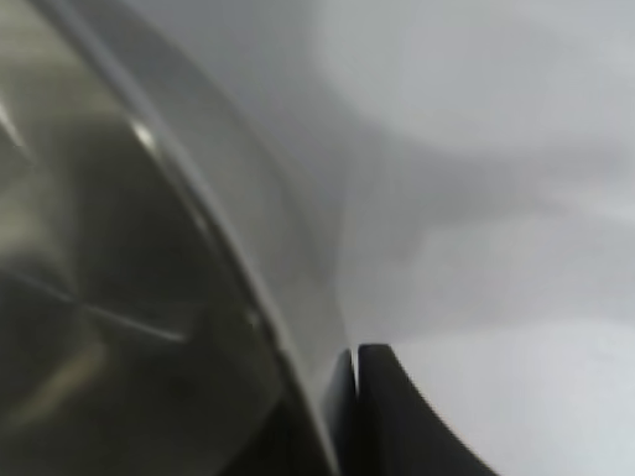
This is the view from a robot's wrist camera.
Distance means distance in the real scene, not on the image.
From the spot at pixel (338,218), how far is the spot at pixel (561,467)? 9cm
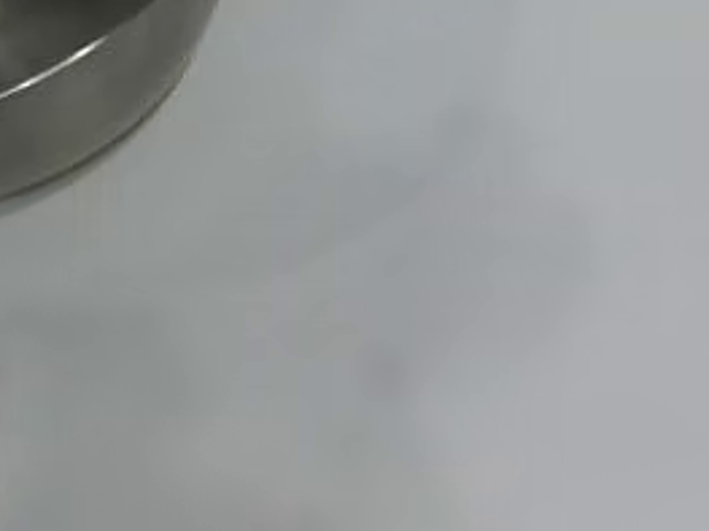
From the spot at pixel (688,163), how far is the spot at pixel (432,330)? 10cm
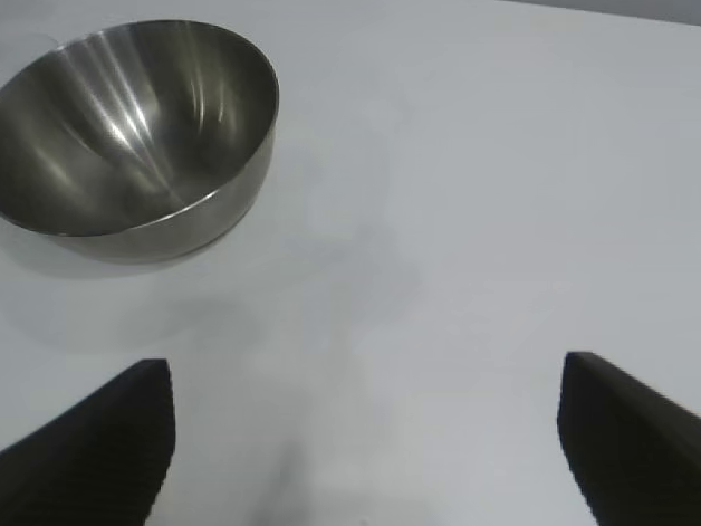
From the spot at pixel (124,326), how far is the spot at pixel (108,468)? 33cm
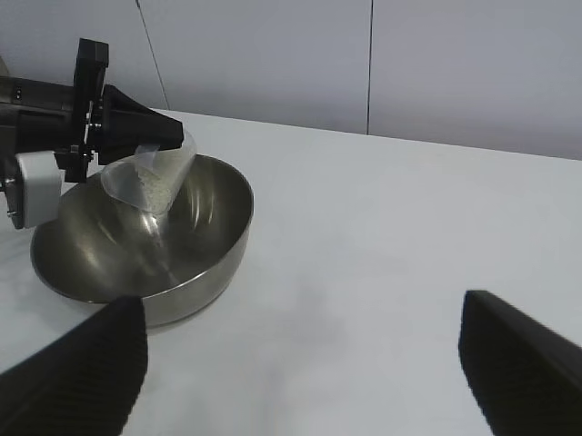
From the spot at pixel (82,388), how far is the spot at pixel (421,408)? 35cm
